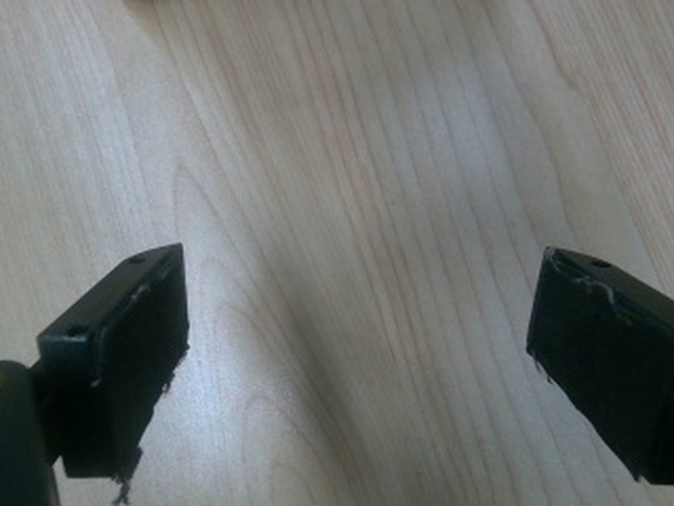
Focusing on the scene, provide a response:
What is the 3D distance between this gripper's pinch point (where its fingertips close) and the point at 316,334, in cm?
3.6

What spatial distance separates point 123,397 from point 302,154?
0.318ft

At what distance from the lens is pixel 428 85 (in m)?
0.15

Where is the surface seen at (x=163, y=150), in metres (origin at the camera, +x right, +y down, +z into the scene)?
(-0.056, -0.033, 0.145)

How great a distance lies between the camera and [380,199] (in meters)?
0.15

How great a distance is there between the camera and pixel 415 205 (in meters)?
0.15

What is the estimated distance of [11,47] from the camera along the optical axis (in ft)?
0.48

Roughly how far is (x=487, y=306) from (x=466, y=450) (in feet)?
0.14

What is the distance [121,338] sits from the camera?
68 millimetres

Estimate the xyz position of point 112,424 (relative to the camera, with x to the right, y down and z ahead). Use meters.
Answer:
(-0.033, 0.025, 0.066)

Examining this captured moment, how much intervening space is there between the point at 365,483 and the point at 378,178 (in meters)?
0.09

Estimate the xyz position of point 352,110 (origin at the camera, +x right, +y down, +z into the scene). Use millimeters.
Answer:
(5, -46, 149)

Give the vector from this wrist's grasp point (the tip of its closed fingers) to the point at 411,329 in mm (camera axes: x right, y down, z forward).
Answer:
(20, 17, 31)

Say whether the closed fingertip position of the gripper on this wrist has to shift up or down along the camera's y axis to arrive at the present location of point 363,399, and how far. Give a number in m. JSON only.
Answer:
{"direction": "down", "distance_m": 0.039}

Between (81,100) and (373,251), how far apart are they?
108 millimetres

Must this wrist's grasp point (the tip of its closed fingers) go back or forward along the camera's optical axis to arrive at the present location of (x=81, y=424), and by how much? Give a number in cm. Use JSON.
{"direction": "back", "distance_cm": 4.9}

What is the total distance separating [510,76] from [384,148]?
0.157ft

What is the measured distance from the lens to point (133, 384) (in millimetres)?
73

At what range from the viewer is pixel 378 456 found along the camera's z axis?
0.14 meters

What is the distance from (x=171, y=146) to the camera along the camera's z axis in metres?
0.14

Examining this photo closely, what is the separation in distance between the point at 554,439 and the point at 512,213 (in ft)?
0.23

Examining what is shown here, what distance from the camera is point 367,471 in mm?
140
